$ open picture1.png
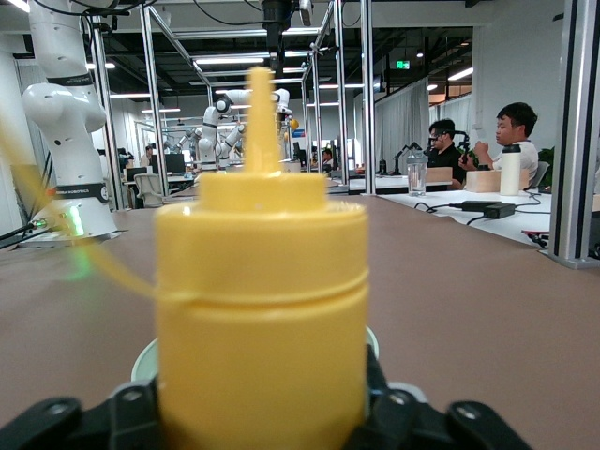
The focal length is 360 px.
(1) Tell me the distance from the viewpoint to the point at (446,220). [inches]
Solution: 38.1 inches.
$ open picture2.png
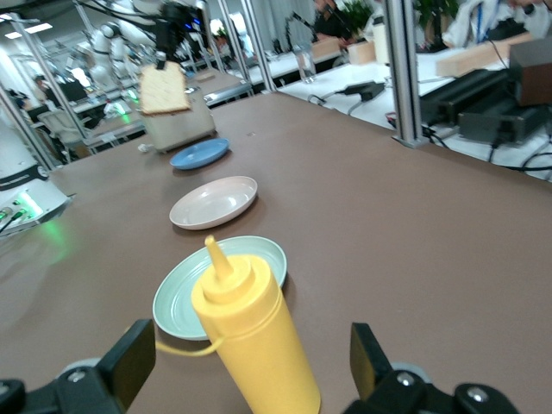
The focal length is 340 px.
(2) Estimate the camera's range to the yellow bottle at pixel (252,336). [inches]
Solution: 8.9 inches.
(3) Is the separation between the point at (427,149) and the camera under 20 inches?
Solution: No.
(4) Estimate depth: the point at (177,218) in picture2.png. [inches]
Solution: It's 27.4 inches away.
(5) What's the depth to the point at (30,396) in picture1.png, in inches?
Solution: Around 11.6 inches.
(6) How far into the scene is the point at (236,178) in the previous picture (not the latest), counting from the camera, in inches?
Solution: 3.5 inches.
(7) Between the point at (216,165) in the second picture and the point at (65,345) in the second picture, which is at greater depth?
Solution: The farther one is the point at (216,165) in the second picture.
